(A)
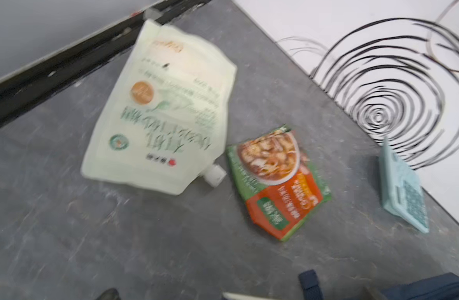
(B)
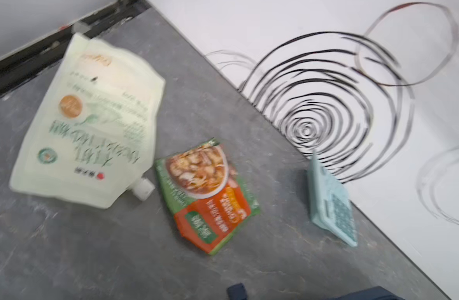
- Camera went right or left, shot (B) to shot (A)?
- left
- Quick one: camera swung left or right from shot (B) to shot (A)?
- left
